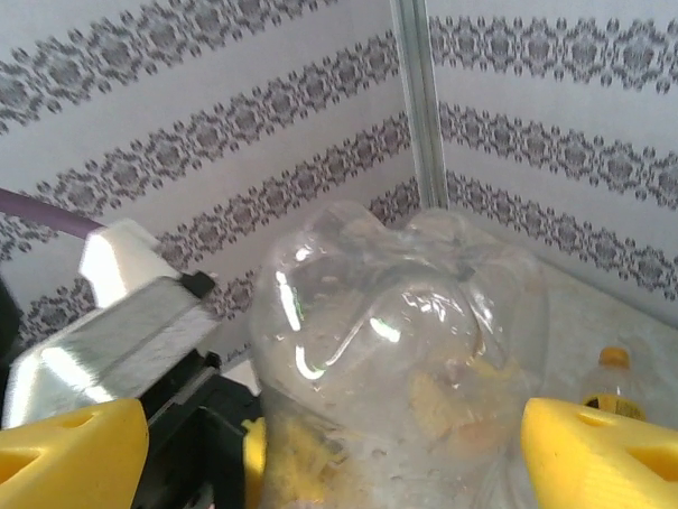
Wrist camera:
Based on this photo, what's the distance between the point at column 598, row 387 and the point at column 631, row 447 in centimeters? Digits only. 49.9
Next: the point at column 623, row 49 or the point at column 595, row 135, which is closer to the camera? point at column 623, row 49
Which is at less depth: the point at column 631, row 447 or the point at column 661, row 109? point at column 631, row 447
